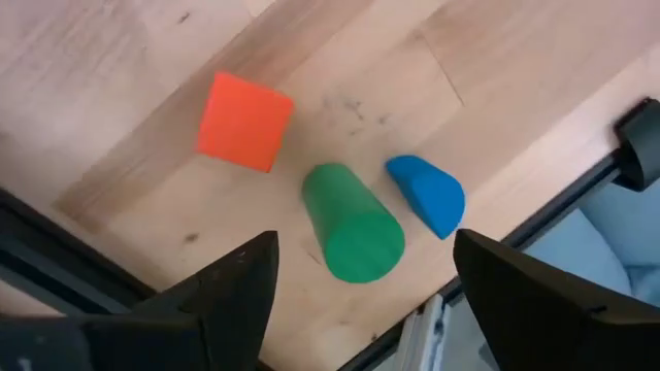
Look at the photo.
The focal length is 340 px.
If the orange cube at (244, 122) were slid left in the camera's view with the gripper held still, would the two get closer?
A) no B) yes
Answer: A) no
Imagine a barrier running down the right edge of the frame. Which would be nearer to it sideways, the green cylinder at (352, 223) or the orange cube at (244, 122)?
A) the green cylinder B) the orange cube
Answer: A) the green cylinder
